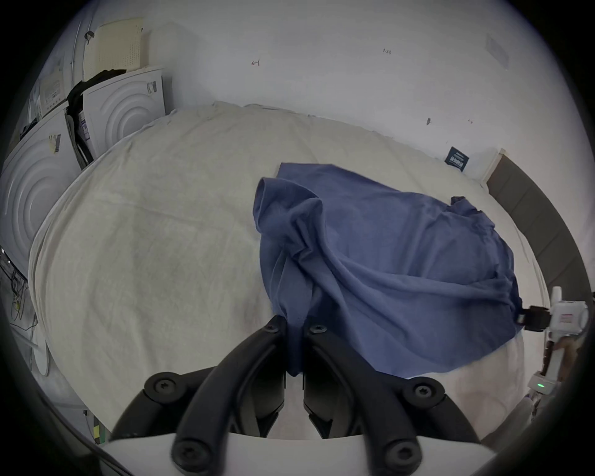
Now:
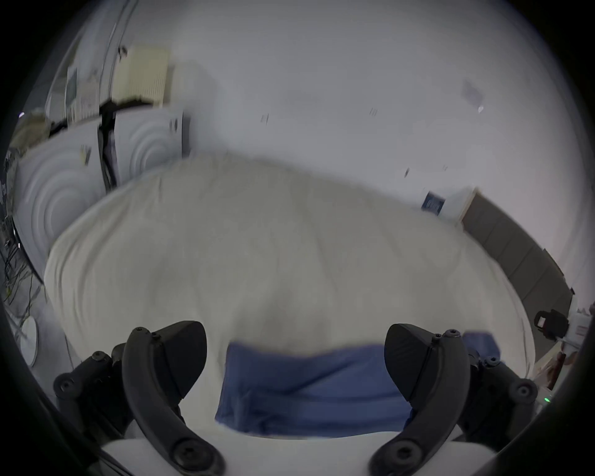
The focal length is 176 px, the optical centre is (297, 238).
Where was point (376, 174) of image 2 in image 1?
[394, 120]
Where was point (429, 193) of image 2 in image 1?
[453, 149]
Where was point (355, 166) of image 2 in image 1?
[368, 109]
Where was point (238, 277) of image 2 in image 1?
[197, 256]
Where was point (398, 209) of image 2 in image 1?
[422, 160]
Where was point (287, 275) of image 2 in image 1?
hidden
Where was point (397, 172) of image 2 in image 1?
[417, 120]
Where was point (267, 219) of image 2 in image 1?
[253, 163]
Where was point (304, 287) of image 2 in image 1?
hidden
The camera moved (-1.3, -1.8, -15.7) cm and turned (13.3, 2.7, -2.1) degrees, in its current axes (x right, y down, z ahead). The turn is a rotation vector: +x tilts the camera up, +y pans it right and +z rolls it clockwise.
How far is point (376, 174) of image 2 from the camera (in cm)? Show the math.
In image 1: (394, 120)
Lens distortion: too large to triangulate
Estimated depth ≈ 103.5 cm
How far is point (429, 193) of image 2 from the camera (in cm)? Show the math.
In image 1: (453, 149)
Lens distortion: too large to triangulate
Estimated depth ≈ 101.1 cm
